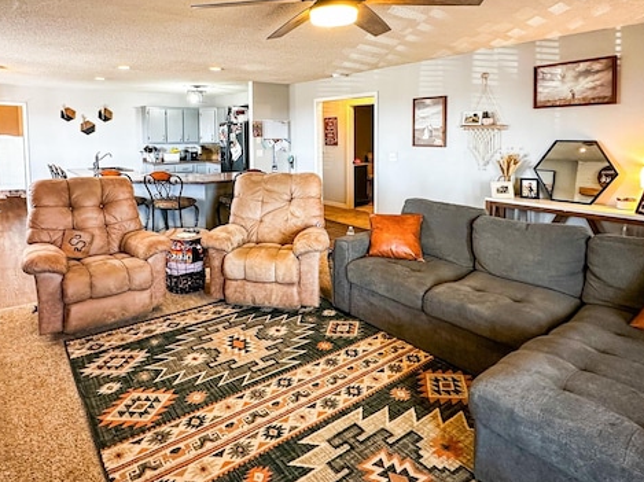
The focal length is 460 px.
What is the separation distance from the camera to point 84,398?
7.88 feet

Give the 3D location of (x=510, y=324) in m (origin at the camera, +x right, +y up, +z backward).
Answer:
(0.97, -0.43, -2.47)

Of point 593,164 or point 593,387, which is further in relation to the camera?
point 593,164

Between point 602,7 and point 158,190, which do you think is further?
point 158,190

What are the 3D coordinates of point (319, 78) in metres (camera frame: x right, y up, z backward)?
(-0.06, 2.67, -7.49)

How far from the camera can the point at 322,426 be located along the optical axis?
2.23 meters

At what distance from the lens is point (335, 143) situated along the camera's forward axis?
9.12m

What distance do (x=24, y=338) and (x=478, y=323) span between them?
2.95m

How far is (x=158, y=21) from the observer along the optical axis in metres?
3.73

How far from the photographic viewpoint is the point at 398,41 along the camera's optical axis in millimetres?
4748

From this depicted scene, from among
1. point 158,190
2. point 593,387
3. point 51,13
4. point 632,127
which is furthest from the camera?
point 158,190

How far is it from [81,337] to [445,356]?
2.42m

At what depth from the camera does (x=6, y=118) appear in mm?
10530

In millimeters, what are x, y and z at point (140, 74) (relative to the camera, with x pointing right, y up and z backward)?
(-2809, 2572, -6840)

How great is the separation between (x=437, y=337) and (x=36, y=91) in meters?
8.87

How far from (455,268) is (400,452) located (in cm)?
152

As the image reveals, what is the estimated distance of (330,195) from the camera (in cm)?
936

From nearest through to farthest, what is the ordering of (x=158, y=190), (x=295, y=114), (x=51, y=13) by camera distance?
(x=51, y=13) → (x=158, y=190) → (x=295, y=114)

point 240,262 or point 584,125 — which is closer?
point 240,262

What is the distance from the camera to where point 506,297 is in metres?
2.74

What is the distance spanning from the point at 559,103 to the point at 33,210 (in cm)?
500

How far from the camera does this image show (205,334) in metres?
3.18

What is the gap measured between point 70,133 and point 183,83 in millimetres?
2778
